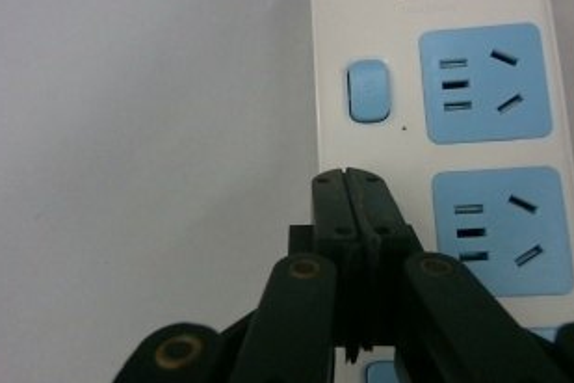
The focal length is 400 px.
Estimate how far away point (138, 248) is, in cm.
14.7
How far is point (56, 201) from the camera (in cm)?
15.3
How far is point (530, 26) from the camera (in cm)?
11.4
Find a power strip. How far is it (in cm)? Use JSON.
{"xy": [441, 108], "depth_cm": 11.4}
